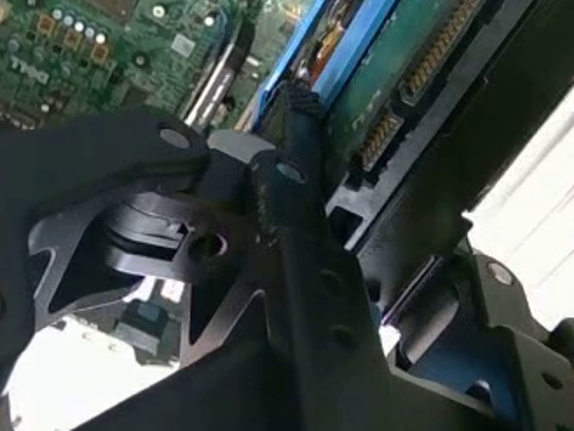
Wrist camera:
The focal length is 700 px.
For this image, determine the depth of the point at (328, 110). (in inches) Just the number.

5.9

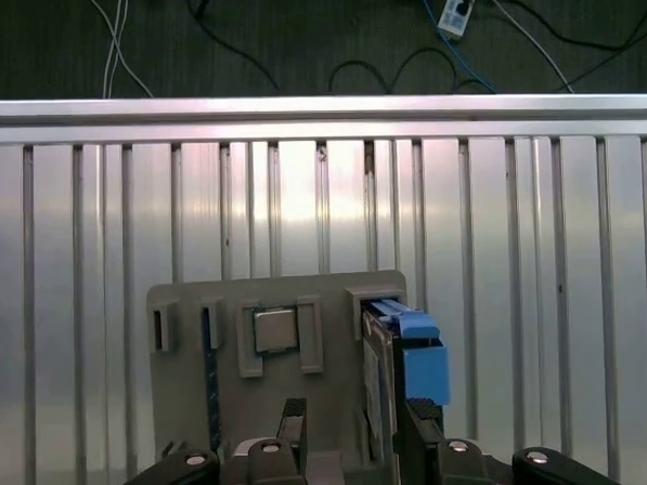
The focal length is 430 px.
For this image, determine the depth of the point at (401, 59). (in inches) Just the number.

48.1

